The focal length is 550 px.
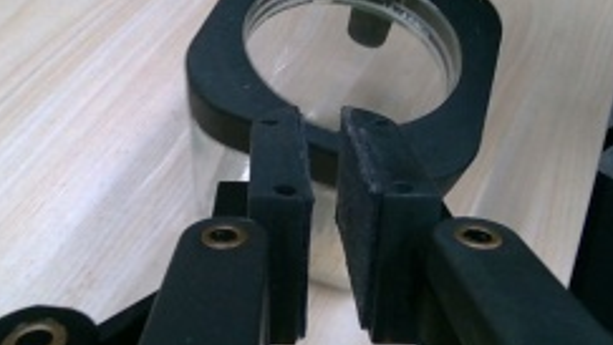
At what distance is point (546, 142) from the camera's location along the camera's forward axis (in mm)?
241

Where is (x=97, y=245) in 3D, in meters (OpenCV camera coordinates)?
(-0.073, 0.025, 0.188)

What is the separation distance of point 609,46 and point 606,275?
127 mm

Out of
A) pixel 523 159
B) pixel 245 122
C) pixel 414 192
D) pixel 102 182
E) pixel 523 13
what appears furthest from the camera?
pixel 523 13

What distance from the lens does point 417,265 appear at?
0.081 metres

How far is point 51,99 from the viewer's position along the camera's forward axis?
8.50 inches

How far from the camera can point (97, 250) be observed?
187mm

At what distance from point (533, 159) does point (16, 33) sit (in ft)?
0.751

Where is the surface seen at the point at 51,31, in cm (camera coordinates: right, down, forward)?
(-11.2, -6.2, 23.4)

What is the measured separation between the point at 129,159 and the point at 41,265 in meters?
0.050

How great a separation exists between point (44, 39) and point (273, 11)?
0.437ft

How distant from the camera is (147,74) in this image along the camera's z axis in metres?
0.229

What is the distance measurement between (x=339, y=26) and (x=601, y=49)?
182 mm

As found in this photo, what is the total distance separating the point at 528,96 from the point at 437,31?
0.402ft

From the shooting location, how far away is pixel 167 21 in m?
0.247

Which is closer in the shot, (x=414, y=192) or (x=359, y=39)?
(x=414, y=192)

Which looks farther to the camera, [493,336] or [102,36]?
[102,36]

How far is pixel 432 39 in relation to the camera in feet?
0.499

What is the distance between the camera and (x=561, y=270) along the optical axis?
8.28 inches

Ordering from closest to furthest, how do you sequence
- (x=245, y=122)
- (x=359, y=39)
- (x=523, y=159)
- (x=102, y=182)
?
(x=245, y=122)
(x=359, y=39)
(x=102, y=182)
(x=523, y=159)

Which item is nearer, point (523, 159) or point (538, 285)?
point (538, 285)

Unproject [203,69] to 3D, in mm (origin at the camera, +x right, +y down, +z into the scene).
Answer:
(-24, -24, 126)

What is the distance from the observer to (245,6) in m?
0.142
